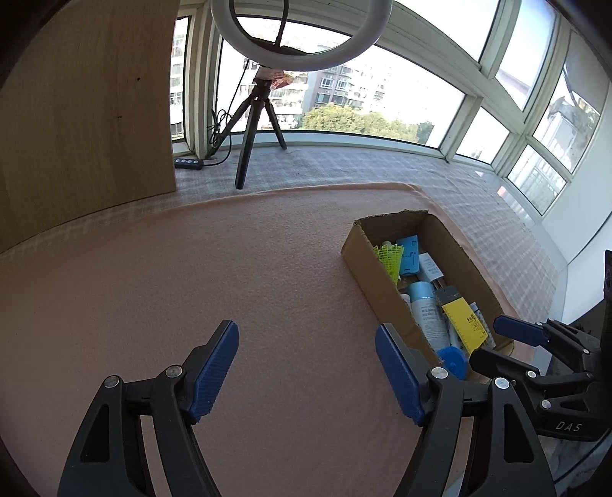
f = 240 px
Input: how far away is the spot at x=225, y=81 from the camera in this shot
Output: approx. 347 mm
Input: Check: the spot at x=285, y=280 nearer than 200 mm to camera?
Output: no
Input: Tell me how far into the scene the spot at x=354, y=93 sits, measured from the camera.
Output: approx. 512 mm
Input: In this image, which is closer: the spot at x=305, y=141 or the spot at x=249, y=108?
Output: the spot at x=249, y=108
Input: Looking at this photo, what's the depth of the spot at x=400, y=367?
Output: approx. 78 mm
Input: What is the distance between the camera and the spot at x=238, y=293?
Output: approx. 266 mm
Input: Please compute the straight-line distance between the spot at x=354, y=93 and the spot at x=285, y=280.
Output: approx. 547 mm
